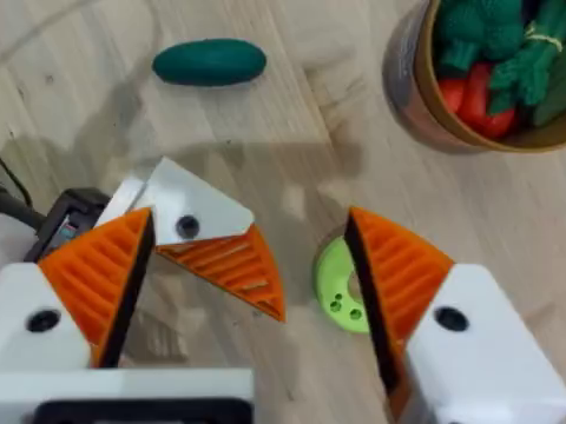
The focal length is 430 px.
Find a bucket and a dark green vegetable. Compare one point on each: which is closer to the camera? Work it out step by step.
Bucket: at (420, 100), depth ≈ 29.9 cm
Dark green vegetable: at (206, 61), depth ≈ 33.2 cm
Compare the depths: 29.9 < 33.2
Closer to the camera: bucket
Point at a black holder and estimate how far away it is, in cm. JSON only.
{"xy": [72, 217], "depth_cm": 18.7}
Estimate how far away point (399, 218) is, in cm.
37.8
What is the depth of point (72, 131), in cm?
36.3
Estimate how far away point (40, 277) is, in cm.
13.0
